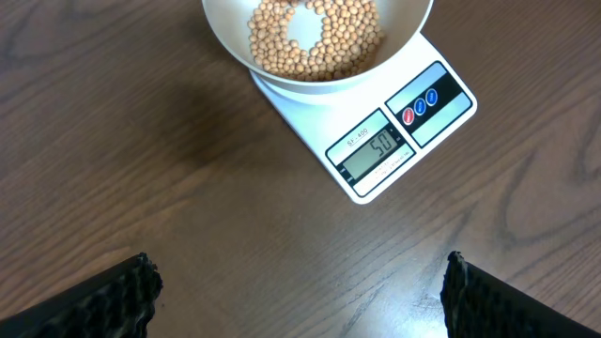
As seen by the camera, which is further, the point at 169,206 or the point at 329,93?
the point at 169,206

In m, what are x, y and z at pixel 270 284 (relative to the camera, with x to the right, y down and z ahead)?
(-0.031, 0.111, 0.290)

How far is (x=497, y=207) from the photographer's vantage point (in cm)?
29.4

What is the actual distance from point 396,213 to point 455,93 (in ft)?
0.421

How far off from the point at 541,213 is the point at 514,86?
0.130 meters

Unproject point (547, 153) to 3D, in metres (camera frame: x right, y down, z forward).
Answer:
(0.242, -0.015, 0.300)

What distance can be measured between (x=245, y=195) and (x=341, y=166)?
0.322ft

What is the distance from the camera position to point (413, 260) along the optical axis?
0.290m

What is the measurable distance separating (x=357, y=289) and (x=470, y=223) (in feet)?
0.416

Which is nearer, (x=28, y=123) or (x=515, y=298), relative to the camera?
(x=515, y=298)

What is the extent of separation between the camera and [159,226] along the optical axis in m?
0.299

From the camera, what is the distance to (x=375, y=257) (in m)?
0.291

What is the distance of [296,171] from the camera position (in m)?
0.304

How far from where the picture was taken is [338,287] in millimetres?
288

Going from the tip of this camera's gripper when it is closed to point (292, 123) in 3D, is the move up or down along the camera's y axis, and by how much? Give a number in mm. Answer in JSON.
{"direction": "up", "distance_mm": 76}

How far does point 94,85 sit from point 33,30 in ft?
0.327

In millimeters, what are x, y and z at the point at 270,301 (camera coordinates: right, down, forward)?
(-31, 126, 288)

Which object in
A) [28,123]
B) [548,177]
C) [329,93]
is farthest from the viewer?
[28,123]

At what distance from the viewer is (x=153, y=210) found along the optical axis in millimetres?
301

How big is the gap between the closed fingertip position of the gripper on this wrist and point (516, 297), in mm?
57

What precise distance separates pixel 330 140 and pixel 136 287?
217 mm

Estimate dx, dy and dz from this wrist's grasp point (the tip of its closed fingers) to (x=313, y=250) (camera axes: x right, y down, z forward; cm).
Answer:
(1.1, 4.4, 19.8)

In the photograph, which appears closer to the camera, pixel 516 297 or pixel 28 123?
pixel 516 297

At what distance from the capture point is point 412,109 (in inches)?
11.36

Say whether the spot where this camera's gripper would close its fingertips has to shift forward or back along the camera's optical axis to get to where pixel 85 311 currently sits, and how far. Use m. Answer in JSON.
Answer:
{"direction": "back", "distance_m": 0.027}

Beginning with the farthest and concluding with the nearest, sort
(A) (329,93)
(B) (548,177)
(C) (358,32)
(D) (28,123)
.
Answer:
(D) (28,123)
(B) (548,177)
(C) (358,32)
(A) (329,93)

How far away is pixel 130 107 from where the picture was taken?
0.317 metres
